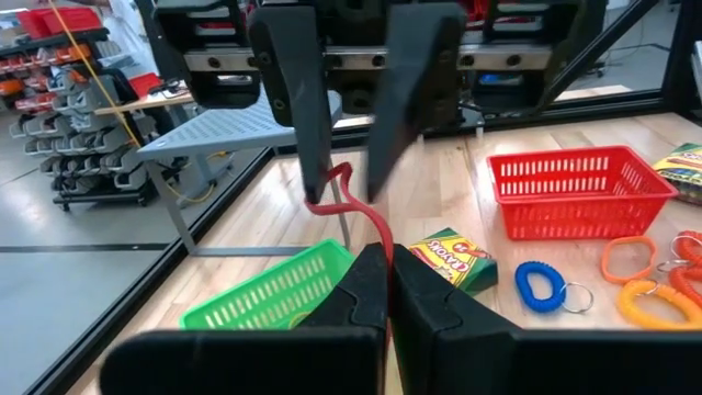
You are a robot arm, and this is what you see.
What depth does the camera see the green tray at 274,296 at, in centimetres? ~33.4 centimetres
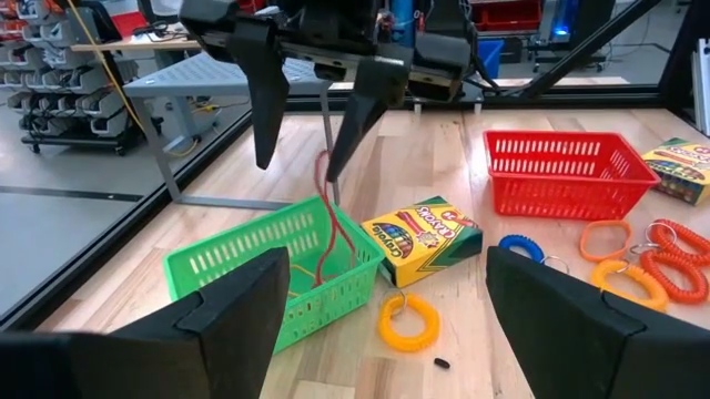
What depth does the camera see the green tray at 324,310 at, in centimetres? ~27.7 centimetres
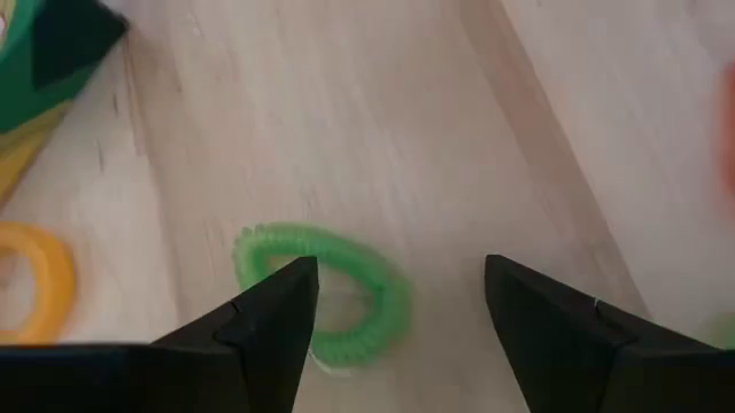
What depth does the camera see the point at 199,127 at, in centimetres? ~12.5 centimetres
